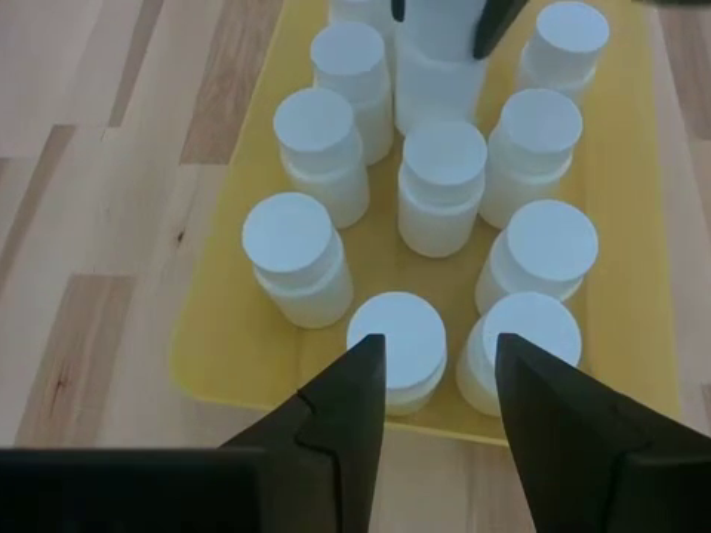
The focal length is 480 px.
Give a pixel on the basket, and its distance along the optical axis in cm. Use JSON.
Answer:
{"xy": [631, 222], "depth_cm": 25.0}

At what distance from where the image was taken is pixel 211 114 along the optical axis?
0.313 m

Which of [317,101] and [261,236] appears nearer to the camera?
[261,236]

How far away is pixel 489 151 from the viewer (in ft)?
0.723

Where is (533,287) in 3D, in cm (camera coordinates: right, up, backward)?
(6.9, -0.8, -18.1)

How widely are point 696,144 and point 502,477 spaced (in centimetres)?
22.8

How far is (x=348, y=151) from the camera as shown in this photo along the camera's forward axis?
219 millimetres

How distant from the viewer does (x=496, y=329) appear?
0.170 meters

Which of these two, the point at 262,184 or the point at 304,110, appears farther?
the point at 262,184

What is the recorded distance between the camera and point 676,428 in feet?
0.197

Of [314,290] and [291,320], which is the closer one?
[314,290]

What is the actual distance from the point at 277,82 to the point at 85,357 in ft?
0.559

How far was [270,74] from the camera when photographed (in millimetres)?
243

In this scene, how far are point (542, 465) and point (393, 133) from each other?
0.242 m

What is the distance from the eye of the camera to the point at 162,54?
337mm

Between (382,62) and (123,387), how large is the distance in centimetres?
20.2

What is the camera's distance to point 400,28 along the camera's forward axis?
0.203m

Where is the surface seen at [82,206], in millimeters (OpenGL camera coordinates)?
(-158, 35, -293)
